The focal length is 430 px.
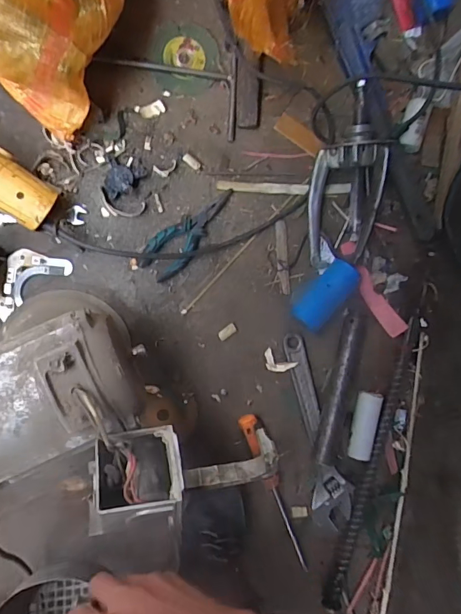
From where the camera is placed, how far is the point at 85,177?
1.943ft

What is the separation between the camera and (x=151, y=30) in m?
0.607

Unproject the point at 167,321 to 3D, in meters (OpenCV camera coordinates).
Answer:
(-0.089, 0.020, 0.613)

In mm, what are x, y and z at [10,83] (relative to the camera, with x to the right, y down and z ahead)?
(-279, -284, 550)

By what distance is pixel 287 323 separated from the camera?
2.096 feet

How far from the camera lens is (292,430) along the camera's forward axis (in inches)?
25.28

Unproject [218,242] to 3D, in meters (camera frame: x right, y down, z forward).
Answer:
(-0.017, -0.092, 0.622)

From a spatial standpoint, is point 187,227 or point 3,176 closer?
point 3,176

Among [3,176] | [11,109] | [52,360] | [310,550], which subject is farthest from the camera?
[310,550]

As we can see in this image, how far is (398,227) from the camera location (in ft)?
2.218

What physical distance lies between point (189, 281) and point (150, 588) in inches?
14.83

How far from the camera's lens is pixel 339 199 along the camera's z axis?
2.175 ft

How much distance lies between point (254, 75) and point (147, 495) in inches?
21.82

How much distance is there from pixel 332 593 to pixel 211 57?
80.5 cm

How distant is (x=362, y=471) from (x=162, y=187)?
504 millimetres

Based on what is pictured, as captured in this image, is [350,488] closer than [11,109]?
No

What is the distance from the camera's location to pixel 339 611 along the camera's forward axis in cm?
64.9

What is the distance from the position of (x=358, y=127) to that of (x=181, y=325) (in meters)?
0.363

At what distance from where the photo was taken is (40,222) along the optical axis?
531mm

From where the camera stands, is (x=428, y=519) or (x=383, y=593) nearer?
(x=428, y=519)

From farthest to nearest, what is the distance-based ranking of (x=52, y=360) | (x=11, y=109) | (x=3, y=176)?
(x=11, y=109) > (x=3, y=176) > (x=52, y=360)

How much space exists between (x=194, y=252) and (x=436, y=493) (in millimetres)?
468

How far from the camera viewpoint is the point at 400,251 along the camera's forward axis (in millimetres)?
679
